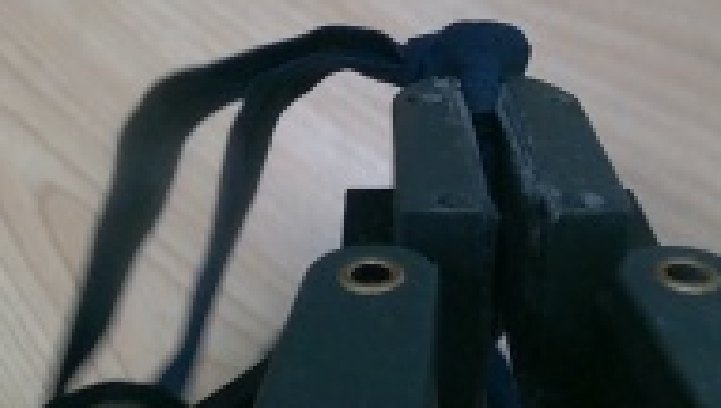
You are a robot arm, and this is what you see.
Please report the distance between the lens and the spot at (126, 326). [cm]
16.0 centimeters.
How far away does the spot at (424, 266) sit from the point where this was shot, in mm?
73 millimeters.
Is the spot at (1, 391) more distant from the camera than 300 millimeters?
No.
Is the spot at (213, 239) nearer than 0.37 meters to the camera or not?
Yes.
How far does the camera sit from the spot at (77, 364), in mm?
158 millimeters.
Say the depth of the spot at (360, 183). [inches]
6.6 inches.
